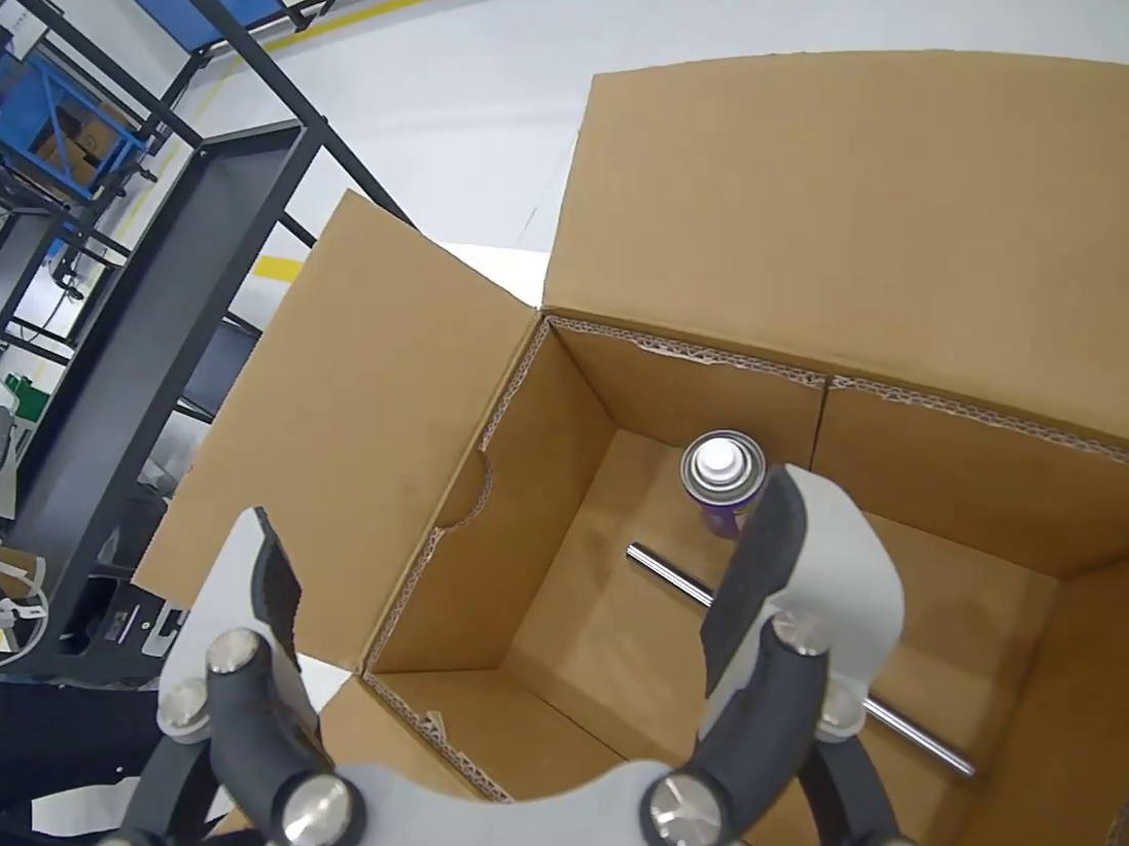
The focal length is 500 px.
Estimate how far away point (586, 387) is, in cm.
34.9
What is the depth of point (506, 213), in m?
1.42
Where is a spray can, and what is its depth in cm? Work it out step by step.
Pixel: (722, 465)
Opposite edges: (703, 513), (739, 432)
Apparent size = √((739 − 703)² + (513 − 432)²) = 89 px
Actual size ≈ 4.9 cm
Distance = focal length × actual size / apparent size = 500 × 4.9 / 89 = 27.5 cm
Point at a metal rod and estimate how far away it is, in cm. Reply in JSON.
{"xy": [649, 560], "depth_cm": 35.8}
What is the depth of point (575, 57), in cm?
151.3
